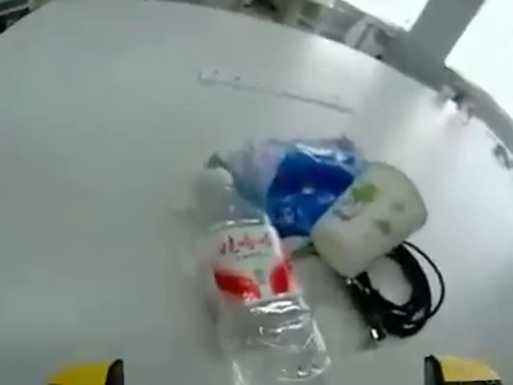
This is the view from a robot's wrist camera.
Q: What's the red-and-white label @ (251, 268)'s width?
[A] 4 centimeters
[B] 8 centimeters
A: A
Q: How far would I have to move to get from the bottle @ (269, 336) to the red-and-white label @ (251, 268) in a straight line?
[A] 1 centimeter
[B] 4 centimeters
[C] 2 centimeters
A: B
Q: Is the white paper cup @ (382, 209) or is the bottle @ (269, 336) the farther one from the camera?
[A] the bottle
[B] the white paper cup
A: B
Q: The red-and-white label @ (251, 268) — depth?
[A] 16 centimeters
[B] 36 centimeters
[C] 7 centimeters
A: A
